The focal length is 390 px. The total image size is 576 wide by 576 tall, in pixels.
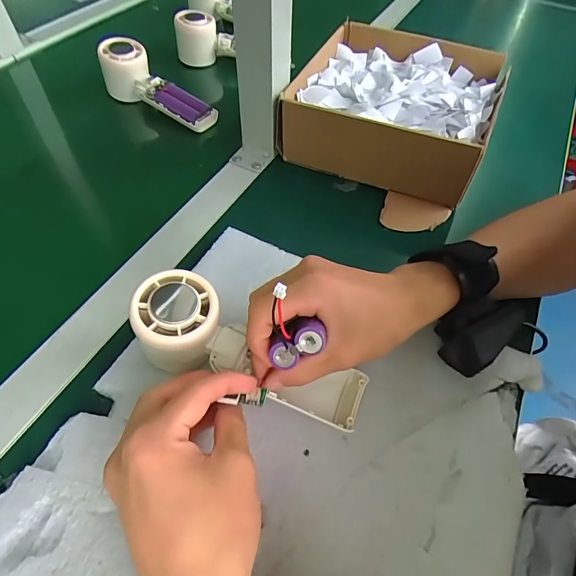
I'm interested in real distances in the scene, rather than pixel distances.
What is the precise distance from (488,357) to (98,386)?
0.27 meters

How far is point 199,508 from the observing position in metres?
0.17

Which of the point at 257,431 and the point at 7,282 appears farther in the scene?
the point at 7,282

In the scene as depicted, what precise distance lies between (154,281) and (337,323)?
124 millimetres

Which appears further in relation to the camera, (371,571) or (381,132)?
(381,132)

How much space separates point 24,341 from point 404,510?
626 mm

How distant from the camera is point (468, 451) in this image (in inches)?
10.20

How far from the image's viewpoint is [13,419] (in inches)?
10.69

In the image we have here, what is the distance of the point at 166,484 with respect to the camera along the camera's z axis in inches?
6.81

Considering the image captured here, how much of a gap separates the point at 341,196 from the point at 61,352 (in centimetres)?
29.4

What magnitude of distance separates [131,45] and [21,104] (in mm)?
252

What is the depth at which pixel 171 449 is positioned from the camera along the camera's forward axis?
181 mm

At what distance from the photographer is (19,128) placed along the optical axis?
0.62m

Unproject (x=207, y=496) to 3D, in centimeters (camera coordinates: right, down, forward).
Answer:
(-3.6, 9.3, 17.6)

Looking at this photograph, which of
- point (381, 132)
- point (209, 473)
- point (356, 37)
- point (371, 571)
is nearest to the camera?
point (209, 473)

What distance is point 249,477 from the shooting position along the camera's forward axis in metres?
0.19

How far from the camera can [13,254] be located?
0.59 metres

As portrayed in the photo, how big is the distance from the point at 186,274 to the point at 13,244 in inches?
18.43

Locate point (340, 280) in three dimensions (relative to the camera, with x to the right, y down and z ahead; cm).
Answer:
(3.1, -0.4, 23.6)

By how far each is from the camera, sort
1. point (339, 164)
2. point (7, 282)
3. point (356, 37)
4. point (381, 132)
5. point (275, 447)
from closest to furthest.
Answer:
point (275, 447)
point (381, 132)
point (339, 164)
point (356, 37)
point (7, 282)

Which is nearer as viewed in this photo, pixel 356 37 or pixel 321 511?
pixel 321 511

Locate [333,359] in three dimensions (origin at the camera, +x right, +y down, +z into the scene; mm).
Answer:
(28, 45, 244)

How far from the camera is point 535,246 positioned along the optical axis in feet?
0.99
